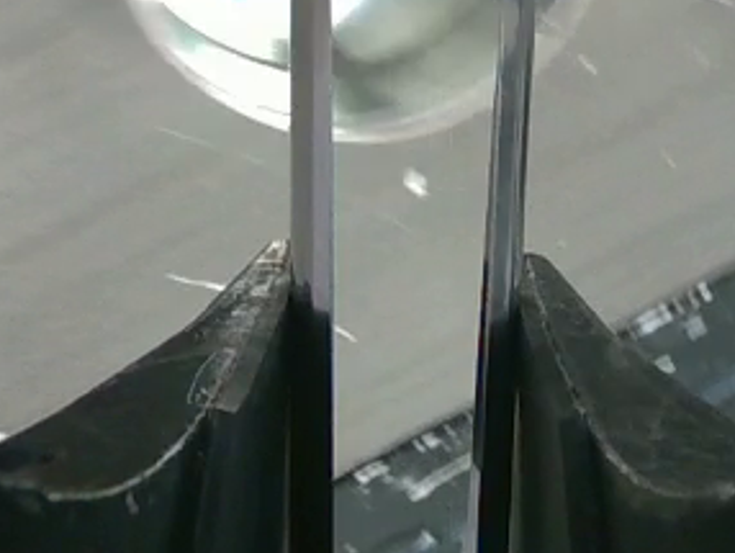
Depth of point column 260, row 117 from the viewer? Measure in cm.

That's 34.9 cm.

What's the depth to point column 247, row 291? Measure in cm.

Maybe 12.4 cm.

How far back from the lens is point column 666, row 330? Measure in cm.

Somewhere near 46.0 cm.

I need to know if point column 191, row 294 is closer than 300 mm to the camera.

no

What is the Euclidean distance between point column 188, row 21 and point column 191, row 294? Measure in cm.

10.8 cm or so.

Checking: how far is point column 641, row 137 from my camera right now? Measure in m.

0.399 m.

